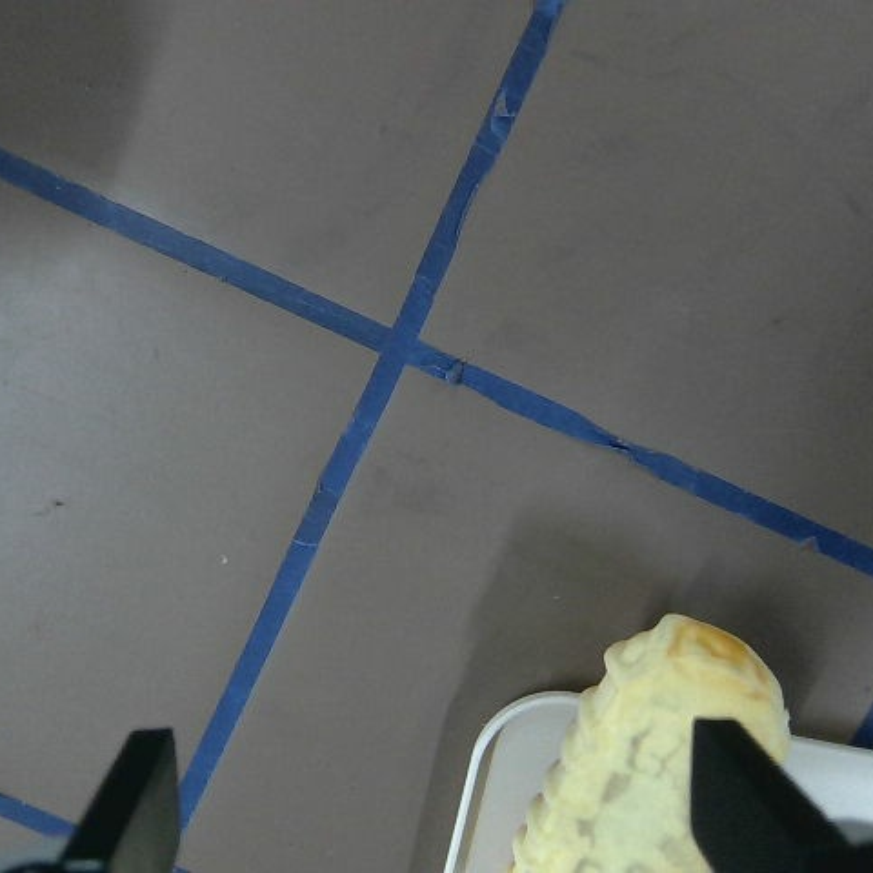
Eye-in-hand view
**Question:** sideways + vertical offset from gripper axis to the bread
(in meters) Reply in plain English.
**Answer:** The lateral and vertical move bringing the gripper in line with the bread is 0.071 m to the right and 0.085 m down.

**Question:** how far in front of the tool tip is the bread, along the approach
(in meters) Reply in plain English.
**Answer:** Only counting the approach direction, the bread is forward of the fingertip plane by 0.120 m.

